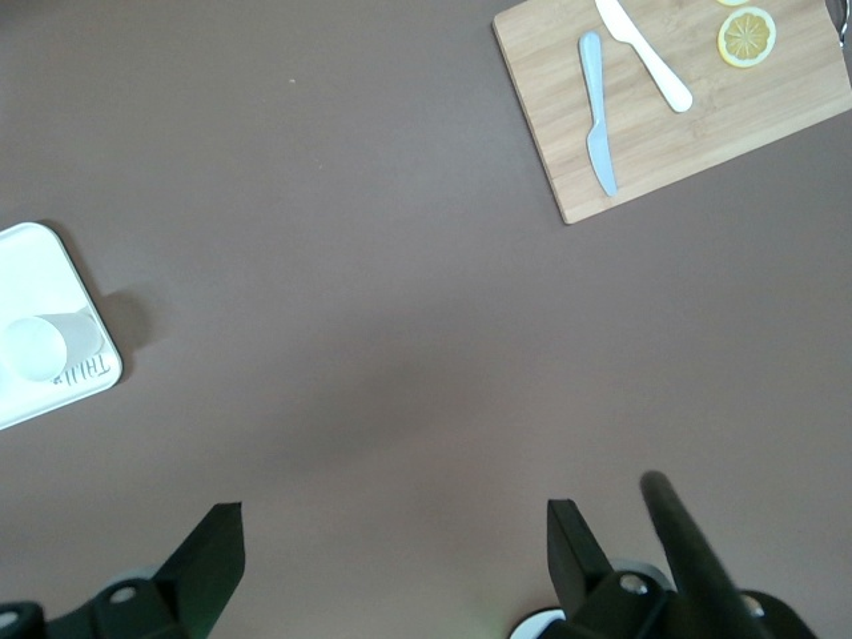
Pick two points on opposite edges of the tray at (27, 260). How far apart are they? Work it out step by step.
Physical size ≈ 21.2 cm
Opposite edges: (61, 241), (61, 406)
Apparent size = 406 - 241 = 165 px
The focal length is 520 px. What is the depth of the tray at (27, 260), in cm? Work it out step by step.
Distance from the camera = focal length × physical size / apparent size = 520 × 21.2 / 165 = 66.8 cm
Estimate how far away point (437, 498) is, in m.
0.674
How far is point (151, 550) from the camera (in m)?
0.704
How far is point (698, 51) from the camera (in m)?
0.547
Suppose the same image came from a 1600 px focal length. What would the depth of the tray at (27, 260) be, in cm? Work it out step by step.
Distance from the camera = focal length × physical size / apparent size = 1600 × 21.2 / 165 = 205.6 cm
